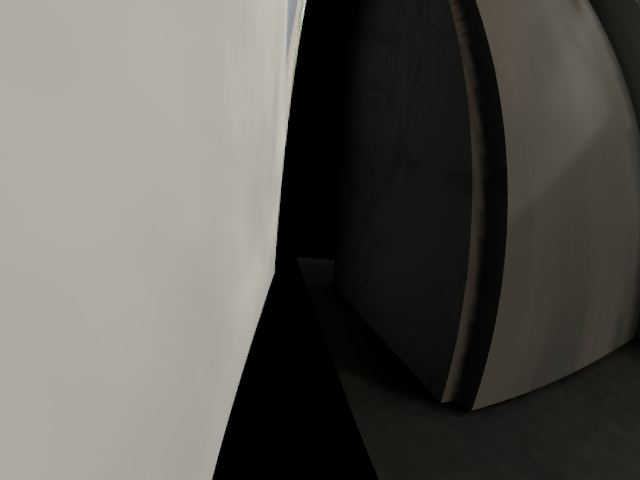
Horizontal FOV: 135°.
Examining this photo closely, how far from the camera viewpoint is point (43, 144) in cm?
7.0

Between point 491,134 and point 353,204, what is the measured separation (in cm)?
100.3

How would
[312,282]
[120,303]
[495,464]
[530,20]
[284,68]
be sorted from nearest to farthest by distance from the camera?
1. [120,303]
2. [495,464]
3. [530,20]
4. [284,68]
5. [312,282]

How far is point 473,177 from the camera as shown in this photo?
454mm

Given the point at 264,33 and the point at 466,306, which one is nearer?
the point at 466,306

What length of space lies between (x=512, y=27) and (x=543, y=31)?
0.189 meters

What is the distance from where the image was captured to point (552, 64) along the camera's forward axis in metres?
0.434

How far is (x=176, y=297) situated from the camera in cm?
25.8

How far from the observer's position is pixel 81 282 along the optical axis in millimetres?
109

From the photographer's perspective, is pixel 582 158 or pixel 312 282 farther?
pixel 312 282

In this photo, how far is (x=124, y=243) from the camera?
15.6 cm

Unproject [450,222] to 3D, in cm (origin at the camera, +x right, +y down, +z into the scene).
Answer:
(27.6, -3.7, 52.8)

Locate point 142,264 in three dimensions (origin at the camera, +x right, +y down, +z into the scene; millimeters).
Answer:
(-142, 20, 184)

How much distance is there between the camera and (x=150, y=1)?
0.110 metres

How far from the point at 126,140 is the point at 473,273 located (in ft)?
1.787

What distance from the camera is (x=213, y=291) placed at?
415 mm

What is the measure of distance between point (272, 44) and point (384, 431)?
1.076 meters

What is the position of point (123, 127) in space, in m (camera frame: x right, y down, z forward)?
(-0.129, -0.074, 0.134)

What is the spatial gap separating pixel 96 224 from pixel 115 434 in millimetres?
145

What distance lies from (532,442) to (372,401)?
352 mm

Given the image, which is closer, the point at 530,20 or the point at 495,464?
the point at 495,464

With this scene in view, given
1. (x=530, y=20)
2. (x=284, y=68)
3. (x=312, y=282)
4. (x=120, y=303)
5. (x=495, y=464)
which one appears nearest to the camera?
(x=120, y=303)

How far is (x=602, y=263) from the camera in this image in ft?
1.537
